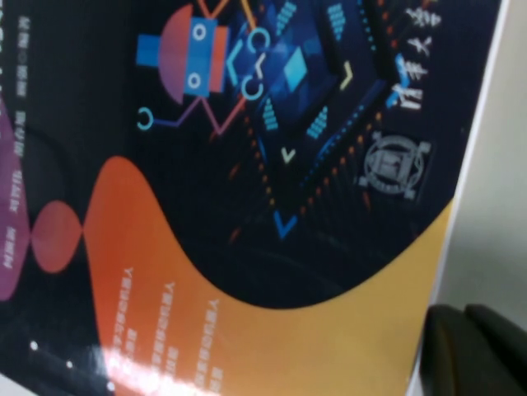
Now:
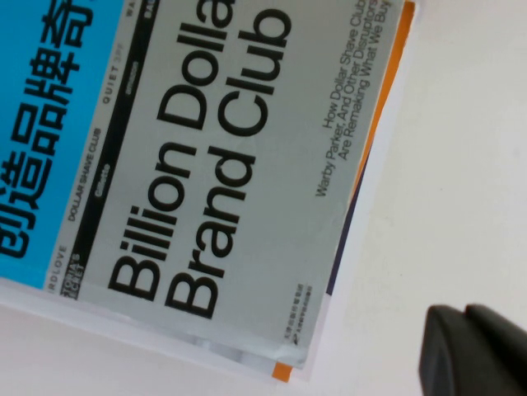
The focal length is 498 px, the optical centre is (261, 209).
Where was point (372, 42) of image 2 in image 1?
out of view
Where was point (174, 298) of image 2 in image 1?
out of view
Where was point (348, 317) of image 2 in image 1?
out of view
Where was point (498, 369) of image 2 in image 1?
on the gripper
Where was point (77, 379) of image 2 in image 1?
out of view
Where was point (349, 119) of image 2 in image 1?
out of view
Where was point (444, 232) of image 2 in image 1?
out of view
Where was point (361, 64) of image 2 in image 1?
out of view
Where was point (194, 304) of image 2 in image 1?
out of view
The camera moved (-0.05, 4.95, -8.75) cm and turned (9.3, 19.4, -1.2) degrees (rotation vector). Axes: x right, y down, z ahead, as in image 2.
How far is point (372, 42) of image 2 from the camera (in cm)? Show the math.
Same point in image 1: out of view, so can't triangulate
Depth by eye ≈ 21.8 cm
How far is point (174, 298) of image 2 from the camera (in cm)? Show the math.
Same point in image 1: out of view, so can't triangulate
Depth by eye ≈ 22.4 cm
